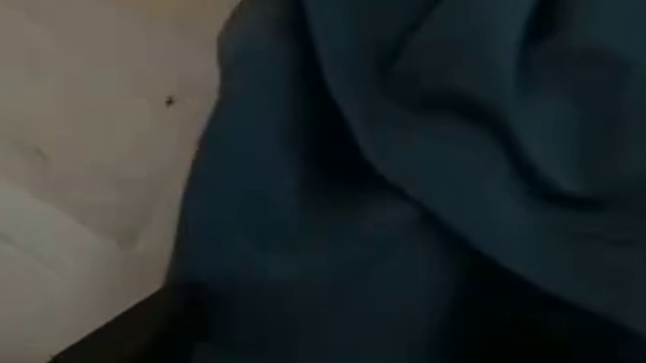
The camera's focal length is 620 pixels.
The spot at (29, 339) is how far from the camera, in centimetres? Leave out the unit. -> 17.2
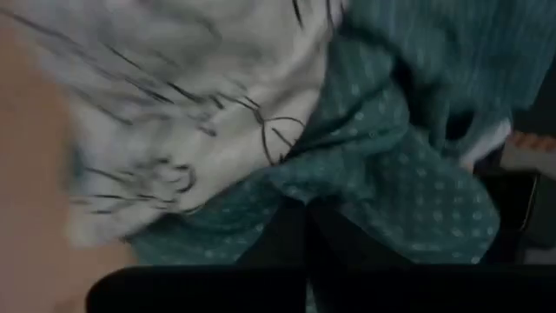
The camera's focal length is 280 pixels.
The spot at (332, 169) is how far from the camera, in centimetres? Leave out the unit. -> 11.5
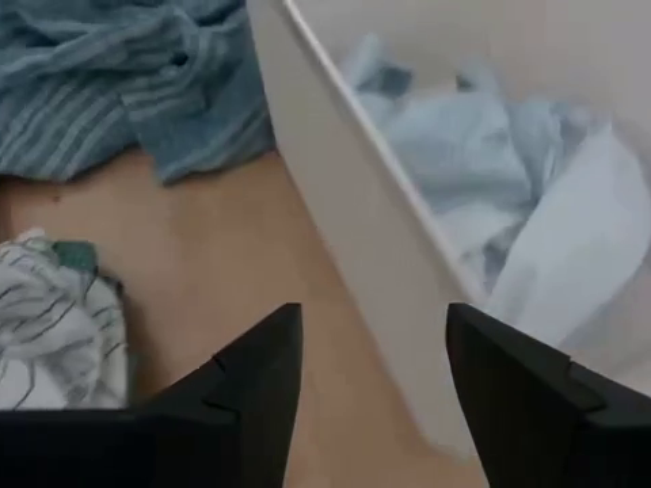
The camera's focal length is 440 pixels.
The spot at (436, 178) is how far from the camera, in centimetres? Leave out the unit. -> 32.8
